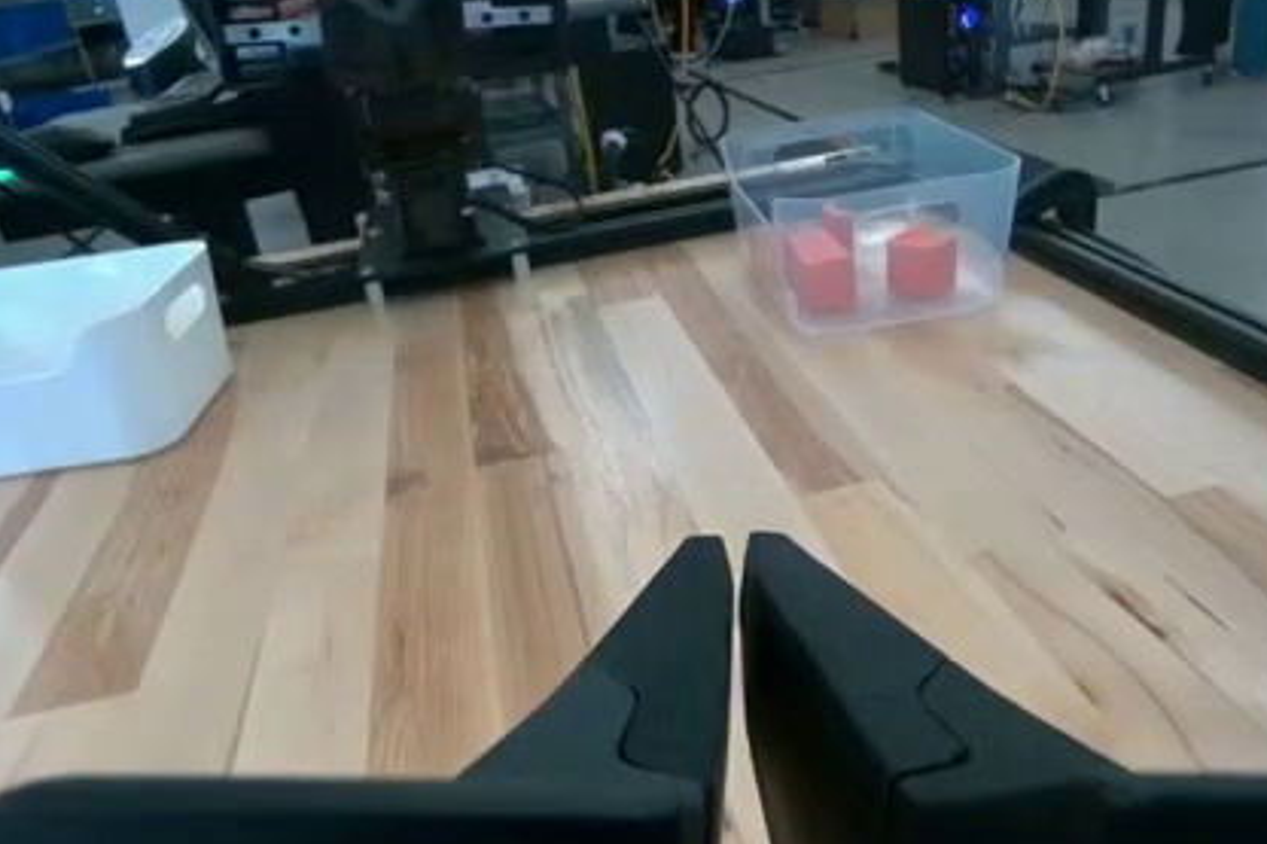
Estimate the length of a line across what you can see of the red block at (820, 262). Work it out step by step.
Actual span ≈ 4.8 cm
Opposite edges: (820, 230), (820, 315)
Span in the image = 315 - 230 = 85 px
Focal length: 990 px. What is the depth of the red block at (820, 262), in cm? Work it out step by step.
Depth = focal length · actual span / span in the image = 990 · 4.8 / 85 = 55.9 cm
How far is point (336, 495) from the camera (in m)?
0.467
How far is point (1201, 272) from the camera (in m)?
2.880
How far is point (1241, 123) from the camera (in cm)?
420.4
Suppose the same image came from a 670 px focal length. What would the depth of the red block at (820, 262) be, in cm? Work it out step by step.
Depth = focal length · actual span / span in the image = 670 · 4.8 / 85 = 37.8 cm
